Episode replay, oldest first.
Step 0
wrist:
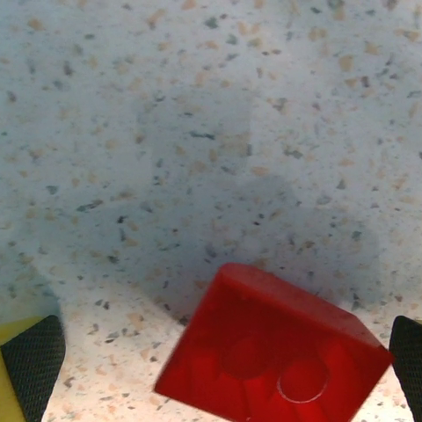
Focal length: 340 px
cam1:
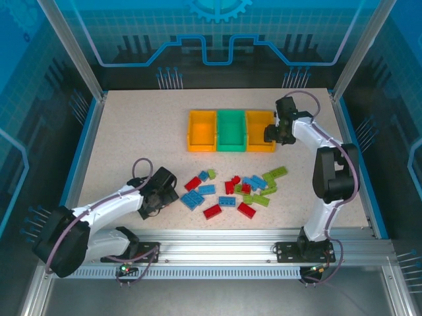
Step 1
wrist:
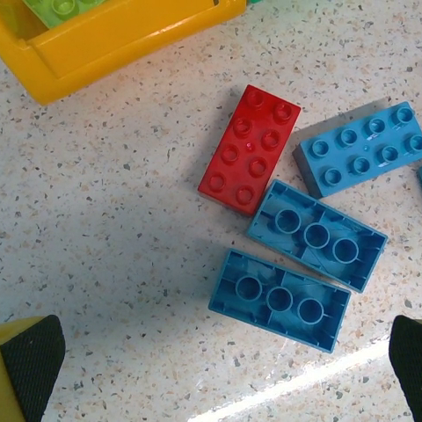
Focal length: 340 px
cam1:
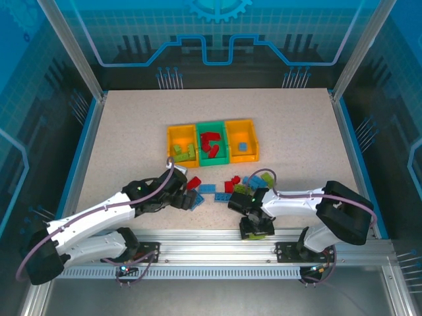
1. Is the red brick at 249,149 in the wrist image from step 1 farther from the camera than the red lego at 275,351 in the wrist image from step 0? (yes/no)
Yes
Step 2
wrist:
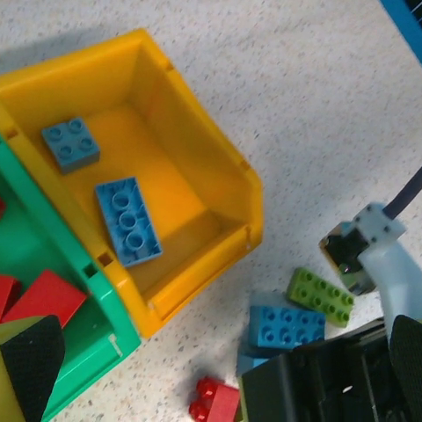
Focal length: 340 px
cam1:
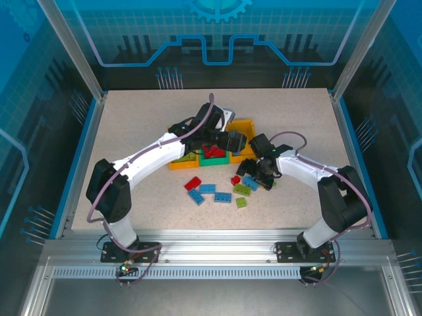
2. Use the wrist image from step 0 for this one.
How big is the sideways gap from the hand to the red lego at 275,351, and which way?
Right by 1 centimeter
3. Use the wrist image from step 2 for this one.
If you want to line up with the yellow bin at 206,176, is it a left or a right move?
Left
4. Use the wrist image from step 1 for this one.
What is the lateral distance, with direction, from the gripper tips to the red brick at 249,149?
Right by 1 centimeter
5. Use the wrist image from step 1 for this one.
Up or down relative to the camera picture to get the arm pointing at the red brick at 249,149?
Up
